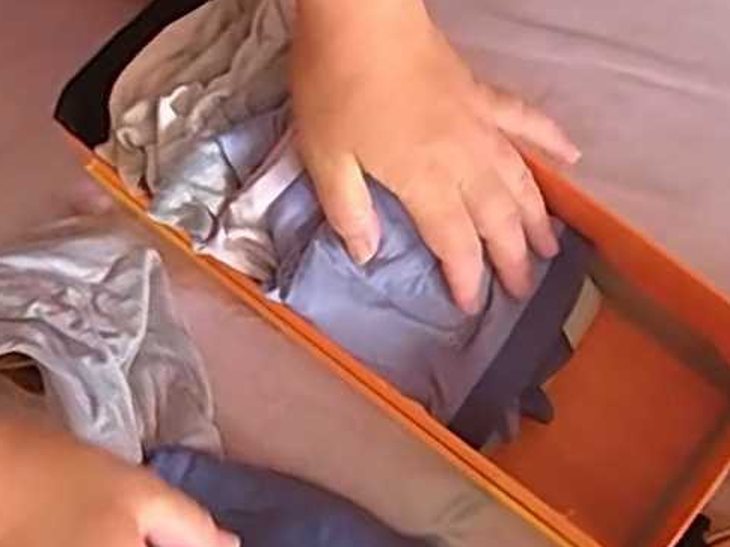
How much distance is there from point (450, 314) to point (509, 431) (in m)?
0.070

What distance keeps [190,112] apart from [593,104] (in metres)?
0.235

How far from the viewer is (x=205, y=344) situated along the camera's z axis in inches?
20.95

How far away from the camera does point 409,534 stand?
49.2 cm

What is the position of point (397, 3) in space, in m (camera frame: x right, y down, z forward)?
(0.014, -0.110, 0.386)

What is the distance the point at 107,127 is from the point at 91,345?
0.112 metres

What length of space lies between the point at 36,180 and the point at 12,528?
37.0 centimetres

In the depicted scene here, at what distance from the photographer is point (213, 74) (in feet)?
1.571

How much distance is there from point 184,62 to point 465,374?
0.211 m

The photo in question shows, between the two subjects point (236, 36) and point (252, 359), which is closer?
point (236, 36)

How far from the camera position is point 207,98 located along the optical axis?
46.7cm

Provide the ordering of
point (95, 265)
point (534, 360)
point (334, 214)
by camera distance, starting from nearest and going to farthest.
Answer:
point (334, 214), point (534, 360), point (95, 265)

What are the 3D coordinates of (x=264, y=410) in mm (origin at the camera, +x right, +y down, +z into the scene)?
(-55, 77, 519)

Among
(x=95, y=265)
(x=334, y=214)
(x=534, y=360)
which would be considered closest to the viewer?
(x=334, y=214)

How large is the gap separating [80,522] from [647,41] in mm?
422

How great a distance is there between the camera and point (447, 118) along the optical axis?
1.351ft

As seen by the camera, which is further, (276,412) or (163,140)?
(276,412)

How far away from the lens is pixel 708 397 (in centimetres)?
48.7

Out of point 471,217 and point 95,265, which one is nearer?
point 471,217

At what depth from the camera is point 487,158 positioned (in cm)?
43.5

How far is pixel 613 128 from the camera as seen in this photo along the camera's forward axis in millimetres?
541

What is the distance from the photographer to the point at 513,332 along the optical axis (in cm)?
47.5

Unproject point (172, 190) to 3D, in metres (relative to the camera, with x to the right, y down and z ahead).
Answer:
(-0.090, -0.039, 0.453)
